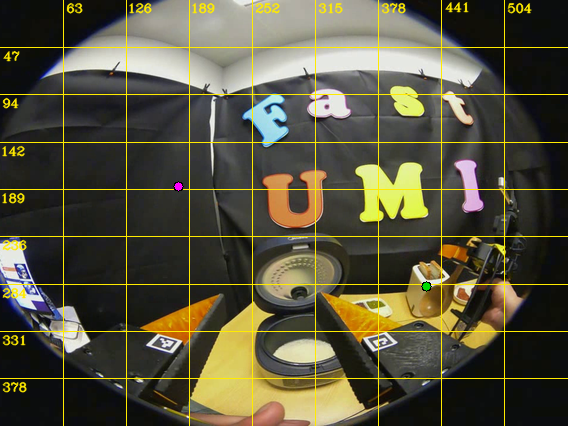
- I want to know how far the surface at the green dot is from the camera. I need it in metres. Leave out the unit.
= 0.396
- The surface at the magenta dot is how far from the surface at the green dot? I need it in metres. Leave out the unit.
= 1.074
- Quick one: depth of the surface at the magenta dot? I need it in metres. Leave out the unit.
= 0.791
